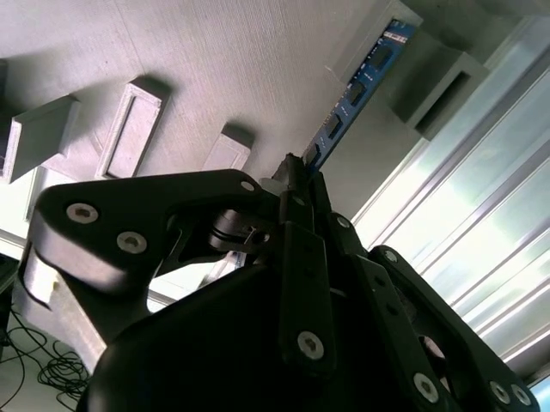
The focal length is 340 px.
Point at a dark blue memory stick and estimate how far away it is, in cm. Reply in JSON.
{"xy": [381, 59], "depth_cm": 13.0}
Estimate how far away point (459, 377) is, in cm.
8.5
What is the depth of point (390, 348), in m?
0.071
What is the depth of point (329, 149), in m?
0.144
